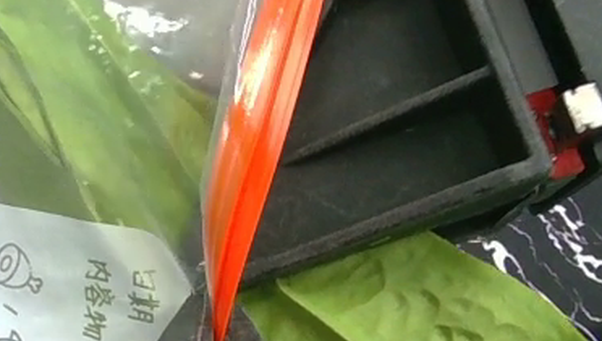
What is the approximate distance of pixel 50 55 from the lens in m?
0.19

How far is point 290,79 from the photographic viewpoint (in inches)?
5.32

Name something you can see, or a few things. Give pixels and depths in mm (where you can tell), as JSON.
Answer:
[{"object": "printed label", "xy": [55, 324]}, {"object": "zipper", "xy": [266, 112], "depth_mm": 133}]

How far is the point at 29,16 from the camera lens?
18.7 cm

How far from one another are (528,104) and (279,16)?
52 mm

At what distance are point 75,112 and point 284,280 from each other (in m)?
0.08

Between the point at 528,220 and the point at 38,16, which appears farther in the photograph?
the point at 528,220

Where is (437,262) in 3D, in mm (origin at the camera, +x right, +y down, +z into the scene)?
(30, 21, 157)

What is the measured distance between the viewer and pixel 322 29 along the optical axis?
0.16 meters

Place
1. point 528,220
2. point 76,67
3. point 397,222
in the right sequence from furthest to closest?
point 528,220, point 76,67, point 397,222

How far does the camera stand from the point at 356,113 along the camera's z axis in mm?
158

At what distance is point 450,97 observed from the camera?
5.88 inches

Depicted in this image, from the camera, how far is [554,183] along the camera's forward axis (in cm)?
16.0

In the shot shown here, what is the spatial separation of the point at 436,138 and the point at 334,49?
31 millimetres

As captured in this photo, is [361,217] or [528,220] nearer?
[361,217]

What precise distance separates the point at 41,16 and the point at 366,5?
3.45 inches

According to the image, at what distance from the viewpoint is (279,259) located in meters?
0.15

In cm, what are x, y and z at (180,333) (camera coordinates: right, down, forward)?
(-2.1, 2.9, 12.0)
